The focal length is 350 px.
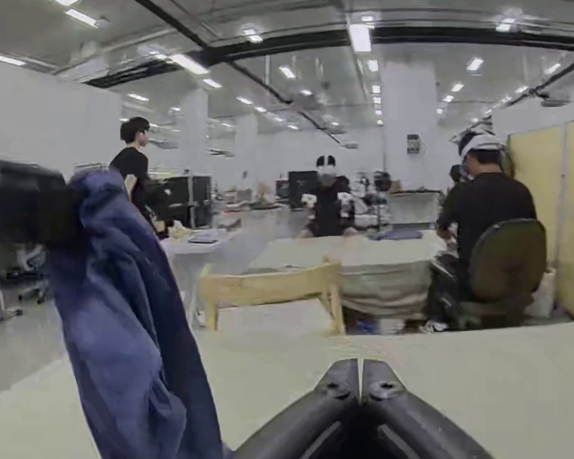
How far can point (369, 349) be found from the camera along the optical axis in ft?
3.341

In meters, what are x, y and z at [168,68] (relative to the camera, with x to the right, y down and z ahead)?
(-2.677, -3.322, 6.831)

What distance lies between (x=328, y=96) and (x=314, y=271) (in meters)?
7.837

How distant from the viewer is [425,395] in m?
0.725

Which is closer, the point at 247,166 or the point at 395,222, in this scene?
the point at 395,222

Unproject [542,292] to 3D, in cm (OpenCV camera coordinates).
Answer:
(166.8, 45.0, 188.2)

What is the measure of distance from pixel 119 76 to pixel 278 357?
26.595ft

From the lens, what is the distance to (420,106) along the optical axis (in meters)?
6.052

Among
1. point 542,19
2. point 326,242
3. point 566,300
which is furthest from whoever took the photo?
point 542,19

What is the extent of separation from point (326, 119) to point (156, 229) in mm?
5773

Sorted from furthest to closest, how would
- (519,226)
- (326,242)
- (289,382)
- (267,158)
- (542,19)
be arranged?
(267,158) → (542,19) → (326,242) → (519,226) → (289,382)

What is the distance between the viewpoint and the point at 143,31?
24.571 feet

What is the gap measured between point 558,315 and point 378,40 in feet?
17.927

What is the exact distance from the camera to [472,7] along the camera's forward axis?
5.797 metres

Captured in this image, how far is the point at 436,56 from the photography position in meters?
6.738

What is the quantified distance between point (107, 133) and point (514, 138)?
670.8 centimetres

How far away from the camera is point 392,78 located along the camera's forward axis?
6.112 m

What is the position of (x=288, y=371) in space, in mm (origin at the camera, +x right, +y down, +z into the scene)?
(-7, 395, 938)

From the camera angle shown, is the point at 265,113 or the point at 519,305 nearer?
the point at 519,305

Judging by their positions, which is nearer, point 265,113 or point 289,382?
point 289,382

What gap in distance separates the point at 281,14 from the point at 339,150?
3382 mm

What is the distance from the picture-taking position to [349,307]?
2095mm

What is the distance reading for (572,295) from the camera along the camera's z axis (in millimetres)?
1715
